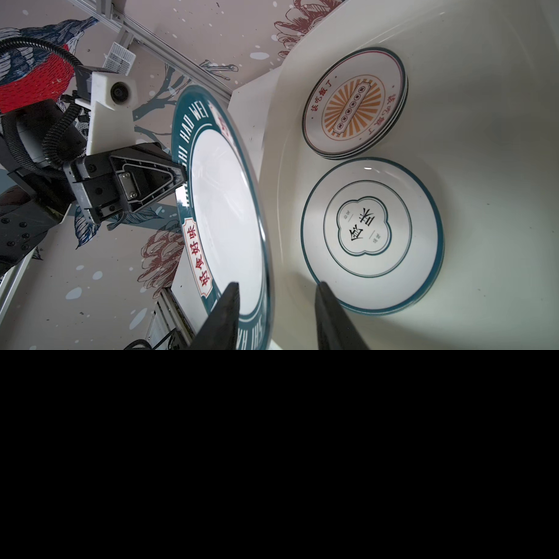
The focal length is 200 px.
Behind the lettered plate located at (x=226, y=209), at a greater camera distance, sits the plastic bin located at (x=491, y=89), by 0.069 meters.
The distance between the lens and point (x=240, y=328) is 0.148 meters.
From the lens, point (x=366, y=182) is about 0.293 meters away.
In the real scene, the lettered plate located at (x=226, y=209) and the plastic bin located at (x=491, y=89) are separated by 0.310 meters, point to point.
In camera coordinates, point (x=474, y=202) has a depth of 0.217 meters.
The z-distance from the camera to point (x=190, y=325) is 0.545 meters.
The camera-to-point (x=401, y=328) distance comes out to 0.231 meters.
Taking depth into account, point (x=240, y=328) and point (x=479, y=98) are 0.331 meters apart.
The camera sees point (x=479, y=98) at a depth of 0.238 meters.
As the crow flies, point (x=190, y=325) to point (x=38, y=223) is 0.454 meters.
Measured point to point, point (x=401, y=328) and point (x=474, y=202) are 0.151 meters apart.
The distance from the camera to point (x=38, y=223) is 0.231 meters.
